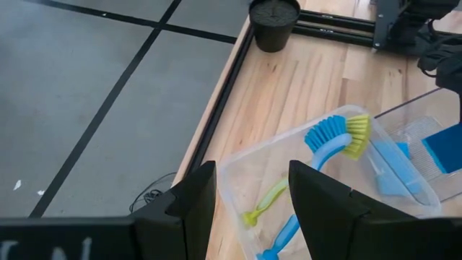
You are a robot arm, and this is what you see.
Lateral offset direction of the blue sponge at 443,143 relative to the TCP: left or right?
right
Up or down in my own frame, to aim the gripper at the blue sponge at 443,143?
down
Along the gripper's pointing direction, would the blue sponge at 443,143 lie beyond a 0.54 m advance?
no
